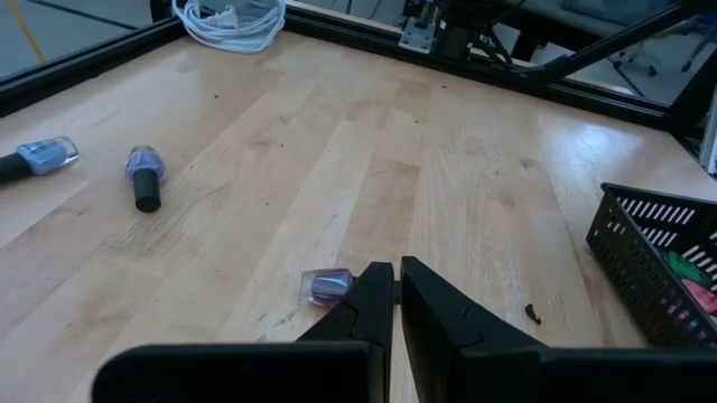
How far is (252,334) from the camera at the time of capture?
0.664ft

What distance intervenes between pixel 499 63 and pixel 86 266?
58.5 cm

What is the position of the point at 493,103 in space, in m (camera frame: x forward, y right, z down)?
(0.516, 0.188, -0.147)

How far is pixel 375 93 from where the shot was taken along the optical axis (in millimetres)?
468

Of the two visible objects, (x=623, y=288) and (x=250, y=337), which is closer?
(x=250, y=337)

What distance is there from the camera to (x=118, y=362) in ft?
0.12

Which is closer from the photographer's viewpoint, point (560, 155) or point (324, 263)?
point (324, 263)

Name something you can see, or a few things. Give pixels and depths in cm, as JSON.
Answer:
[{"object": "mid-table purple bottle", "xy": [328, 287], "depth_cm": 21.8}]

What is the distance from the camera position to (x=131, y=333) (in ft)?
0.62

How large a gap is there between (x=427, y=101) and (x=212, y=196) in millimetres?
314

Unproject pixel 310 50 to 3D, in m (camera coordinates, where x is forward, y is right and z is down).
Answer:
(0.537, -0.075, -0.231)

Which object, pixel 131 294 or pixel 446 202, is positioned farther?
pixel 446 202

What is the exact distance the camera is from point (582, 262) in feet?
0.98

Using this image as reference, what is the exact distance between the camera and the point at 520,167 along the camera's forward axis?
1.300 feet

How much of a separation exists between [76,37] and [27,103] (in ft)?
8.98

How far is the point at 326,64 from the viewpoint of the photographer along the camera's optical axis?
1.678ft

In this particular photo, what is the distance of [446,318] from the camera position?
0.222 feet

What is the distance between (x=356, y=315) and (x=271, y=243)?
0.20m
